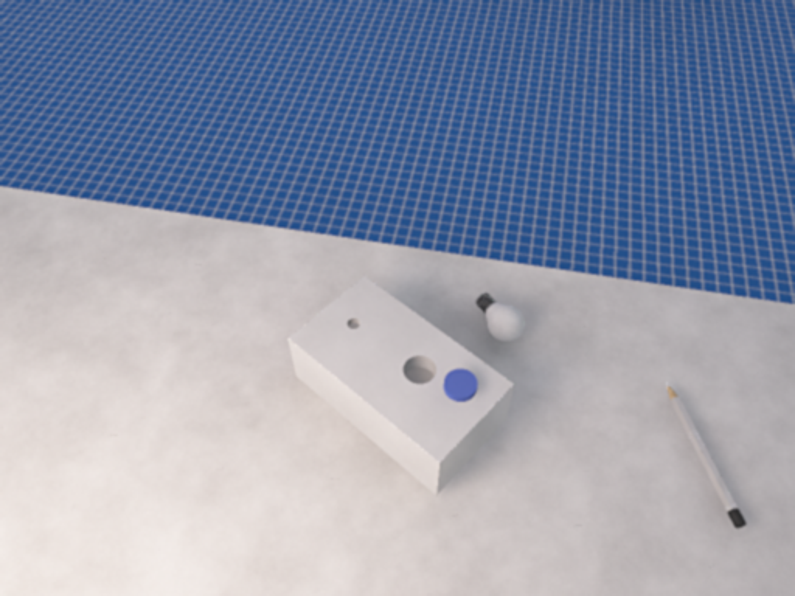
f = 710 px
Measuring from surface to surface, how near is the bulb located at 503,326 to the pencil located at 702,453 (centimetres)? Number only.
14.1

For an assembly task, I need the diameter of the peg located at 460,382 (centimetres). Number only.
2.8

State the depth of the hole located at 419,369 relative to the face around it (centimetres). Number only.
2.0

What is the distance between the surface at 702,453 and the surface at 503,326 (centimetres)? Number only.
20.6

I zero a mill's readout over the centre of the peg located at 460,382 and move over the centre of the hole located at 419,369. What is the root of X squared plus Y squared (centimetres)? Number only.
3.8

